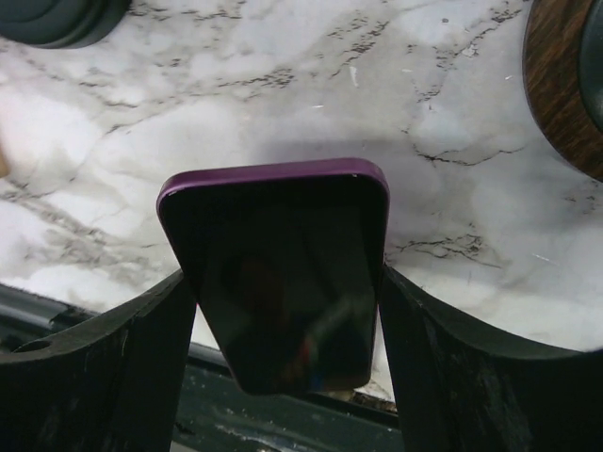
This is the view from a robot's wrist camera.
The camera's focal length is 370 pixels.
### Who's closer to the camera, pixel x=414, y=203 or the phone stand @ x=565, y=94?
the phone stand @ x=565, y=94

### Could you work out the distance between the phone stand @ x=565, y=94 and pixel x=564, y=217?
4.5 cm

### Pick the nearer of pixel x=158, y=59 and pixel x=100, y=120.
pixel x=158, y=59

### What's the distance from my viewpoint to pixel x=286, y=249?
12.9 cm

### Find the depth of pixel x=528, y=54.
10.4 cm

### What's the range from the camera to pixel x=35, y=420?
6.1 cm

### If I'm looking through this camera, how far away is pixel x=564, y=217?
12.6 cm

